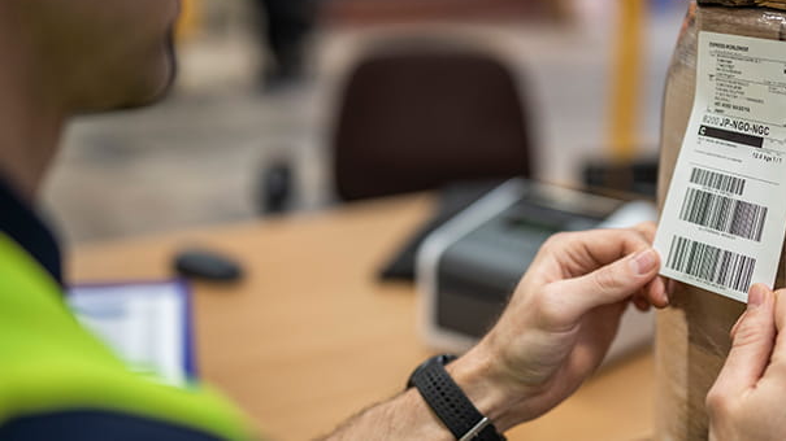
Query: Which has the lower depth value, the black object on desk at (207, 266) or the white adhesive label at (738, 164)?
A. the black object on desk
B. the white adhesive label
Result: B
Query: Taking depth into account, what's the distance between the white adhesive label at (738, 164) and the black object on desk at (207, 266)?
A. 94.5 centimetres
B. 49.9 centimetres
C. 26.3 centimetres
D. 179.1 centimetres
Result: A
